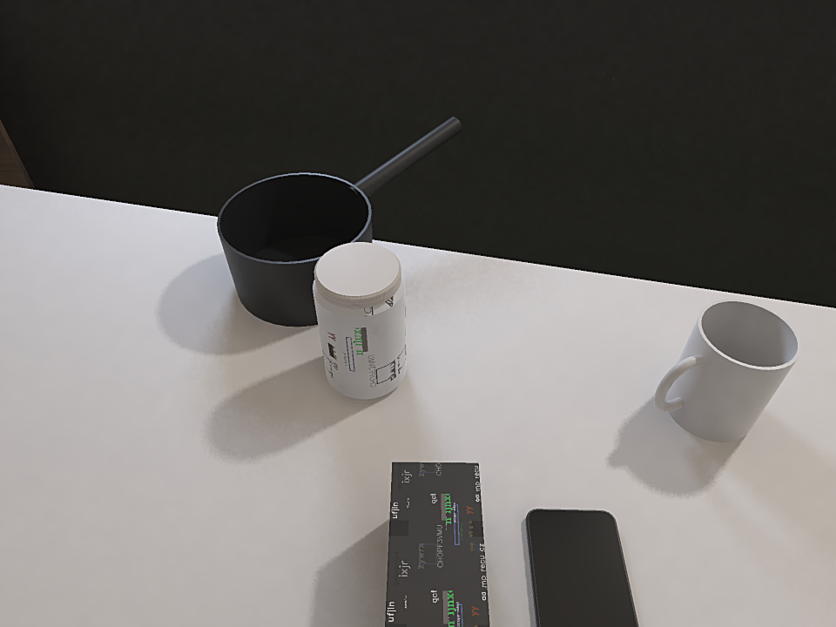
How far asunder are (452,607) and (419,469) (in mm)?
103

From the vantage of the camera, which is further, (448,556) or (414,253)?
(414,253)

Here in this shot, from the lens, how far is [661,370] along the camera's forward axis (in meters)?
0.652

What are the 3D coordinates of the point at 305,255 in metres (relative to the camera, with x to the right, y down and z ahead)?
(-0.142, -0.073, 0.778)

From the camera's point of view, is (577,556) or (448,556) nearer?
(448,556)

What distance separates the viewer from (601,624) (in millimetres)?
465

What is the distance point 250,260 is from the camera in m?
0.634

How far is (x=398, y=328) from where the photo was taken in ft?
1.881

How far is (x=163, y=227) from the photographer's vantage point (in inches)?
32.47

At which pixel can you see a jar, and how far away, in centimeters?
(361, 319), 53.6 centimeters

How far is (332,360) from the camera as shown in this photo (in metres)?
0.592

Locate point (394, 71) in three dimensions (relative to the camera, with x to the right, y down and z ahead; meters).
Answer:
(-0.037, -0.376, 0.960)

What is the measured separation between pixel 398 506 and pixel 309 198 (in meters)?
0.444

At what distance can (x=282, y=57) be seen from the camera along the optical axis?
985 millimetres

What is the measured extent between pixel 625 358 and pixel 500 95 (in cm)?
48.6

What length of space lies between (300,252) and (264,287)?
0.443 feet

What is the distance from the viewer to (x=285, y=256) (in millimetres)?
777

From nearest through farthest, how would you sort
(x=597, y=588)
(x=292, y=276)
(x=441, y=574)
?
(x=441, y=574), (x=597, y=588), (x=292, y=276)
